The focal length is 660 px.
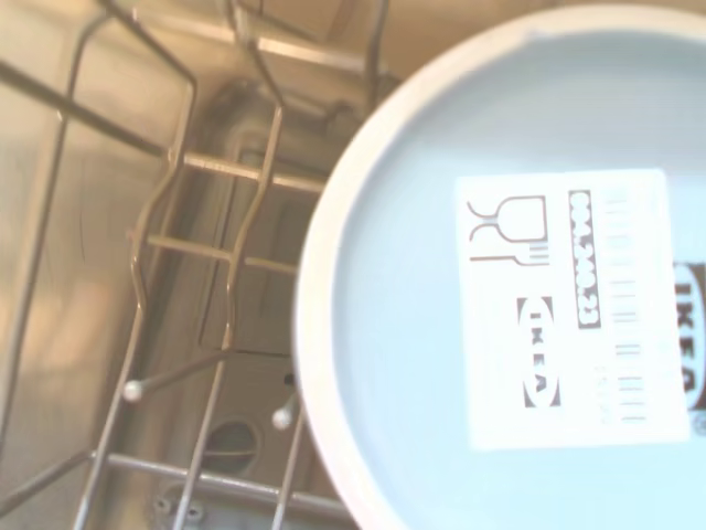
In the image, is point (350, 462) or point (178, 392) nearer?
point (350, 462)

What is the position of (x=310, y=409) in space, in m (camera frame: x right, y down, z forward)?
(-0.011, 0.029, 0.138)

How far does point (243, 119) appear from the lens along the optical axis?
320 millimetres

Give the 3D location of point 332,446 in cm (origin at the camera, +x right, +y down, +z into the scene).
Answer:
(-0.6, 3.7, 13.7)

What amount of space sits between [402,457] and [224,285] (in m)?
0.193

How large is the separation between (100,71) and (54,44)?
0.067 ft

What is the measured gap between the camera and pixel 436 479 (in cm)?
14.2

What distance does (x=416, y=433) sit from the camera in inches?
5.60

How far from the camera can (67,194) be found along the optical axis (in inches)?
11.51

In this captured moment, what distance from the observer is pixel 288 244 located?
326 mm

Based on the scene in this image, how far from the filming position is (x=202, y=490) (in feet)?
0.876

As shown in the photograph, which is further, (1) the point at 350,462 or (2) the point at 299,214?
(2) the point at 299,214

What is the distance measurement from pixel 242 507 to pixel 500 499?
0.510ft

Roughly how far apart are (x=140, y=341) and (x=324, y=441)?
0.633 feet

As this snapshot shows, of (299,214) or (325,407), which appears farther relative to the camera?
(299,214)

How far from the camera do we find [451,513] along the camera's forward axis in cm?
14.1

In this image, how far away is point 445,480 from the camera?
0.142 m

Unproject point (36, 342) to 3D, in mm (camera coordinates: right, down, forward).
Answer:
(-144, 33, 295)

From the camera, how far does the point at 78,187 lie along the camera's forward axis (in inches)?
11.54

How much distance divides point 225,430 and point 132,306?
74 mm
